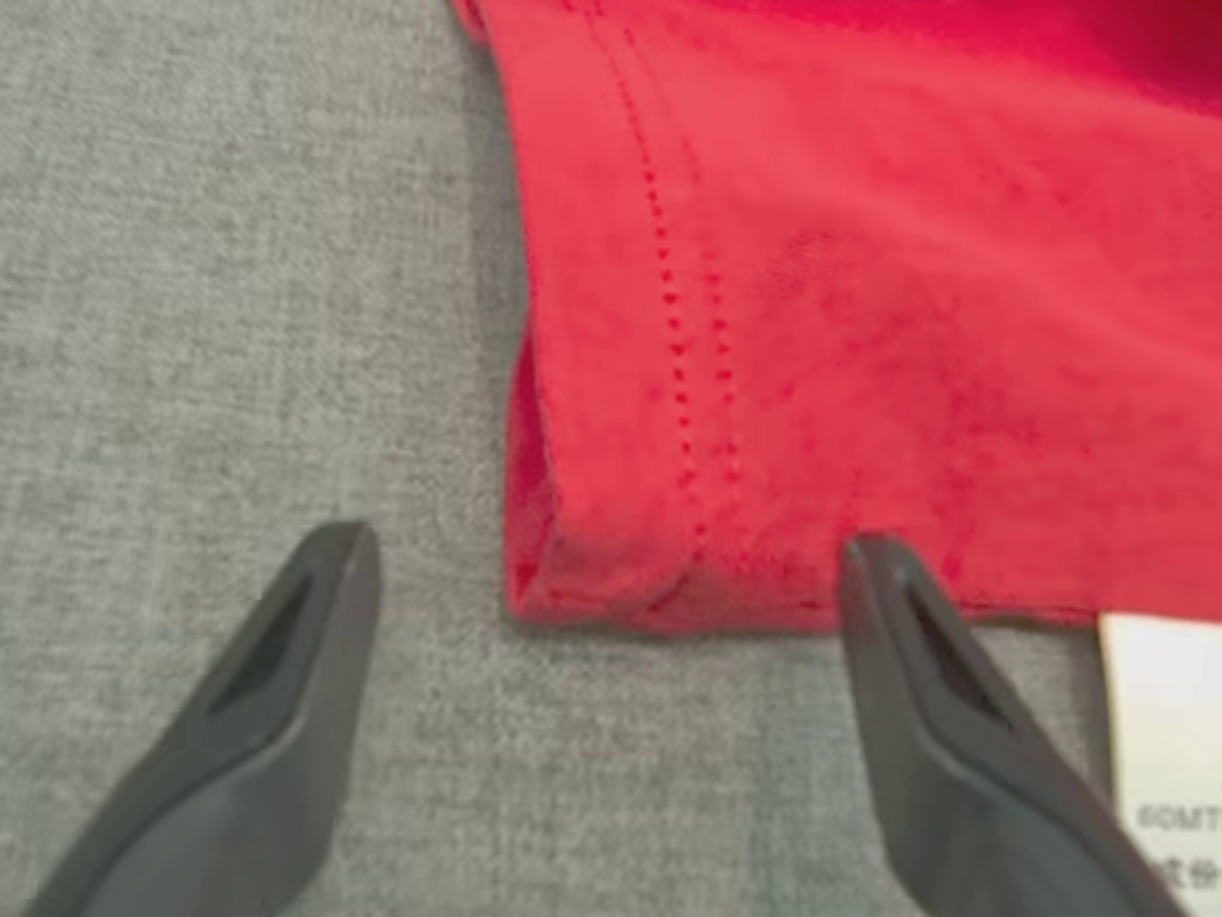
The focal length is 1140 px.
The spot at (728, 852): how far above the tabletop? approx. 0.000m
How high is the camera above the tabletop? approx. 0.098m
